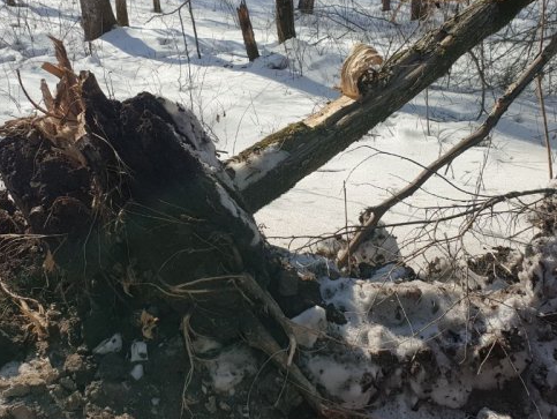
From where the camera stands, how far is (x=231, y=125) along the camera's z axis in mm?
5123

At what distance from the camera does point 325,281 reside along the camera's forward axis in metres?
2.30

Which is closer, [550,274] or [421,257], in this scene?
[550,274]

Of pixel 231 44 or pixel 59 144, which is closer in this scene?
pixel 59 144

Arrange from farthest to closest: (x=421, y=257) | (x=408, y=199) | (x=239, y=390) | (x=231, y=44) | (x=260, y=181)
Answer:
(x=231, y=44) > (x=408, y=199) > (x=421, y=257) > (x=260, y=181) > (x=239, y=390)

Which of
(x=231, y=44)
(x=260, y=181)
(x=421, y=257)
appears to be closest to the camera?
(x=260, y=181)

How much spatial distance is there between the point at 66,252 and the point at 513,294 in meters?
1.63

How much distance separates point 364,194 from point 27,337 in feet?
7.61

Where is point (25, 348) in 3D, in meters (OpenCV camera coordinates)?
(-0.85, 0.46, 1.96)

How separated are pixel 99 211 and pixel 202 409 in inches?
28.2

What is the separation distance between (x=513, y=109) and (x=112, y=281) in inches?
181

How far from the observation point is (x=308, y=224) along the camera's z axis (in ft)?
11.1

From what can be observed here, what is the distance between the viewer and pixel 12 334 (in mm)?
1965

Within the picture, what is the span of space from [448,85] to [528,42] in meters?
1.46

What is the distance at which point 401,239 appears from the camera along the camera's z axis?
323 centimetres

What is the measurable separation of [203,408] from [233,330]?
259mm

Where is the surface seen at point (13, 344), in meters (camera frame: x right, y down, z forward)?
(-0.89, 0.45, 1.95)

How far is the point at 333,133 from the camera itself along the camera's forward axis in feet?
8.38

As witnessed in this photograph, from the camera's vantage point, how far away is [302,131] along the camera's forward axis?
253 centimetres

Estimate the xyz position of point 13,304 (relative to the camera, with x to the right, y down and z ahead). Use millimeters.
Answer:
(-933, 331, 2042)

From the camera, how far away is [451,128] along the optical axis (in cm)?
492

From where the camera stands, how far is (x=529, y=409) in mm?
2017

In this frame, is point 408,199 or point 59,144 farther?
point 408,199
